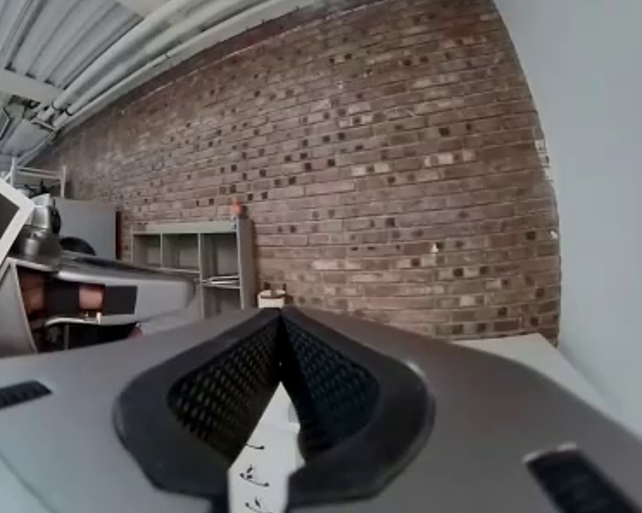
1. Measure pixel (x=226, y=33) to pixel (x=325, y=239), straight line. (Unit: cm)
134.8
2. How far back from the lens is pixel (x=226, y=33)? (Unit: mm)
1099
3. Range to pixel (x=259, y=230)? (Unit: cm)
128.2
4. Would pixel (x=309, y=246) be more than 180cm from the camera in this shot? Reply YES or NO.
NO.
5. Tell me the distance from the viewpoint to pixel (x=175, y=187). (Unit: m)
1.423
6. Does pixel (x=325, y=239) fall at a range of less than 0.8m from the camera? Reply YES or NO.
NO.
